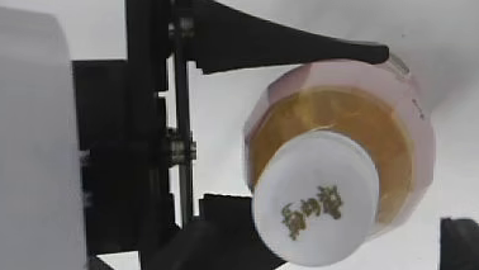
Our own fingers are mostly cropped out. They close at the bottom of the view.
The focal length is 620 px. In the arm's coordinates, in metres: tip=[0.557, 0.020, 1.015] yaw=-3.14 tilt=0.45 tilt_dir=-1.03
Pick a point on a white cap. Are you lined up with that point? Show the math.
White cap: pixel (314, 200)
Where the gripper would land: (360, 230)
Gap right in the image ≈ -0.012 m
Gap up in the image ≈ 0.007 m
Image right, in the arm's axes = (cos(yaw), sin(yaw)) = (cos(-3.14), sin(-3.14)) = (-1.000, -0.002)
Image up, in the arm's axes = (-sin(yaw), cos(yaw)) = (0.002, -1.000)
Move = gap right × image right + gap up × image up = -0.012 × (-1.000, -0.002) + 0.007 × (0.002, -1.000) = (0.012, -0.007) m
Goal = tip + move = (0.557, 0.020) + (0.012, -0.007) = (0.569, 0.013) m
Distance to move = √(0.012² + (-0.007)²) = 0.014 m
Lined up (within 0.02 m)? 0.014 < 0.02, so yes
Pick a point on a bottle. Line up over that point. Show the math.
Bottle: pixel (337, 135)
Where the gripper would land: (360, 230)
Gap right in the image ≈ -0.009 m
Gap up in the image ≈ 0.023 m
Image right, in the arm's axes = (cos(yaw), sin(yaw)) = (cos(-3.14), sin(-3.14)) = (-1.000, -0.002)
Image up, in the arm's axes = (-sin(yaw), cos(yaw)) = (0.002, -1.000)
Move = gap right × image right + gap up × image up = -0.009 × (-1.000, -0.002) + 0.023 × (0.002, -1.000) = (0.009, -0.023) m
Goal = tip + move = (0.557, 0.020) + (0.009, -0.023) = (0.566, -0.003) m
Distance to move = √(0.009² + (-0.023)²) = 0.025 m
Lined up before moving (within 0.02 m)? 0.025 ≥ 0.02, so no
